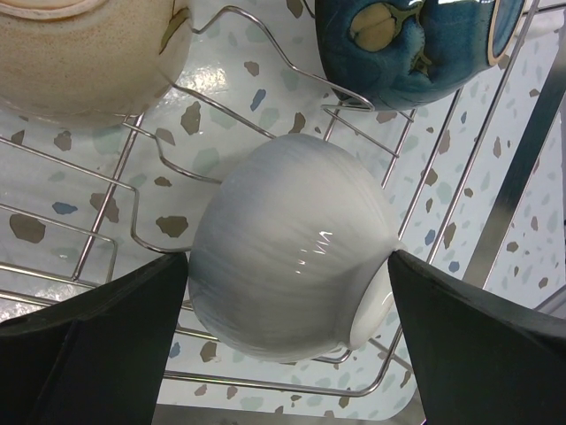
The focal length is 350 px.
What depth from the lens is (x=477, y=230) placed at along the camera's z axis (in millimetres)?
356

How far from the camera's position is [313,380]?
30.0cm

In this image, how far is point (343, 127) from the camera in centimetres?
26.6

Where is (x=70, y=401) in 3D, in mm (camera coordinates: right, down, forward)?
(-47, 39, 73)

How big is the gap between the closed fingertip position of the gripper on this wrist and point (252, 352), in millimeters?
44

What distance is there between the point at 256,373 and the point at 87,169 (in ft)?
0.626

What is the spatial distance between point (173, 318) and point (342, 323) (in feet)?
0.219

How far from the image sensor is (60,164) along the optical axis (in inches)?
7.57

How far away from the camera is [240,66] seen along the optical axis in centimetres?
22.4

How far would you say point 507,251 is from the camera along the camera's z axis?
15.17 inches

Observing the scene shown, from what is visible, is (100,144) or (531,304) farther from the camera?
(531,304)

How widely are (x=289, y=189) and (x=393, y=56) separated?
0.255 feet

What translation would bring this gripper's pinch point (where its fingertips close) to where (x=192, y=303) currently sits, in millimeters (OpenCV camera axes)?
(-43, 20, 7)

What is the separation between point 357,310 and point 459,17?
12.7 cm

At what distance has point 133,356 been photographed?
100mm

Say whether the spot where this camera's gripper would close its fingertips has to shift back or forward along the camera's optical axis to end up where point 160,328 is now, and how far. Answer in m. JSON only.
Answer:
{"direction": "back", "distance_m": 0.030}

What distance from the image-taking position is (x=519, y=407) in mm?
68

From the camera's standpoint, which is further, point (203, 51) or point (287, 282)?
point (203, 51)

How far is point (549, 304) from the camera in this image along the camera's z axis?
0.440 meters

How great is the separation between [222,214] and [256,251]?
0.069 feet

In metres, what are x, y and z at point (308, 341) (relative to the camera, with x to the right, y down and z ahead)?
(0.008, 0.051, 0.145)

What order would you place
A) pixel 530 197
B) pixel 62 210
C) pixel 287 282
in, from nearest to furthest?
pixel 287 282
pixel 62 210
pixel 530 197

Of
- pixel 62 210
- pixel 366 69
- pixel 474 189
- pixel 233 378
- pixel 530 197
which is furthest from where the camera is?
pixel 530 197

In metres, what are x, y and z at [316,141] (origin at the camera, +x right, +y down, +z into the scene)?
(0.012, -0.036, 0.162)

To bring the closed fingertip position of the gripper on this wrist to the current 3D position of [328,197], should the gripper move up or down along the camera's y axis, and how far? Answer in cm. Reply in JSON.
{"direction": "up", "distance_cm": 2.6}

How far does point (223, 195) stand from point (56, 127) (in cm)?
11.7
